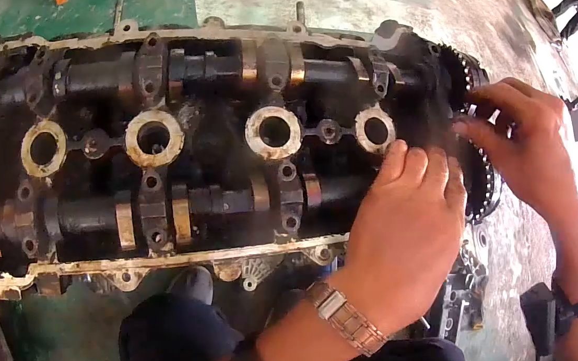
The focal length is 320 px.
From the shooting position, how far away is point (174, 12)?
2.613 ft

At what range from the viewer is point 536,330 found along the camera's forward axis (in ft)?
0.65

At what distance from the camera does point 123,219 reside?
174 millimetres

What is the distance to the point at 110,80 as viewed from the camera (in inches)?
7.47

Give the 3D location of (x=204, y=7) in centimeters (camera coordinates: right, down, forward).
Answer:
(-25.6, -50.2, 81.6)

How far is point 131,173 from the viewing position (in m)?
0.21

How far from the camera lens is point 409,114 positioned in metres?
0.28

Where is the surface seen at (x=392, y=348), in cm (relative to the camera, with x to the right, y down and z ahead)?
(14.8, 24.6, 40.6)

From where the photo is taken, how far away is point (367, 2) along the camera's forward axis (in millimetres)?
1087

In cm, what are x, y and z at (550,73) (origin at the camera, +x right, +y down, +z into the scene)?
(193.1, -82.2, 170.8)

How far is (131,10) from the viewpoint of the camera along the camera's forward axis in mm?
729

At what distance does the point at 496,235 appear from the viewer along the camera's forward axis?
3.552 feet
